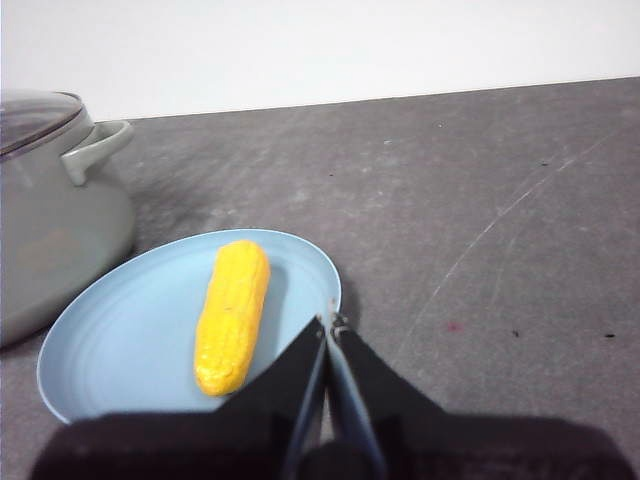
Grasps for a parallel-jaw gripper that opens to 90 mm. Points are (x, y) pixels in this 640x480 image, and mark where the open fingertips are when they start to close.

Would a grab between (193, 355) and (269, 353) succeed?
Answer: Yes

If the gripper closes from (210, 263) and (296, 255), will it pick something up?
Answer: No

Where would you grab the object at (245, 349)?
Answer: [[184, 332], [292, 313]]

